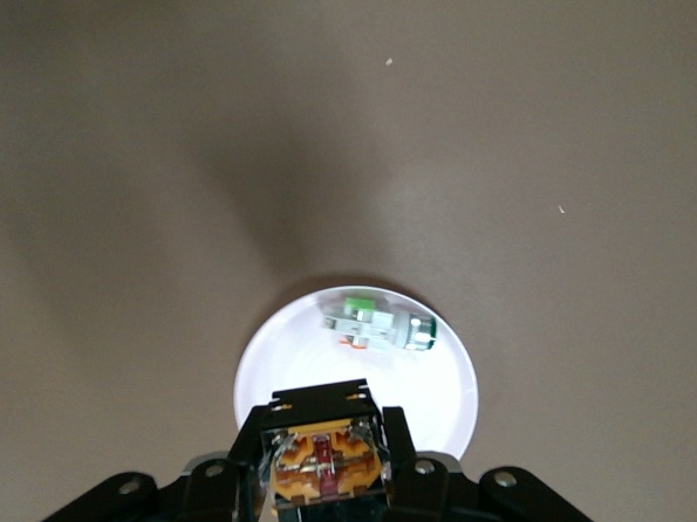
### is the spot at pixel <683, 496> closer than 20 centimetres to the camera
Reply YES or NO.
NO

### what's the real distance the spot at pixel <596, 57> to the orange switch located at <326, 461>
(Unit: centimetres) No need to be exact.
roughly 33 centimetres

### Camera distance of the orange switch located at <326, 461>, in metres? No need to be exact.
The depth is 0.13 metres.

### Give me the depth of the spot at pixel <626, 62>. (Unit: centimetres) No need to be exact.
32 centimetres.

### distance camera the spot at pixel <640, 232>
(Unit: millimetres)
It's about 335 millimetres away.

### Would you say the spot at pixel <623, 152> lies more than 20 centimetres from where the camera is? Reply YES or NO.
YES

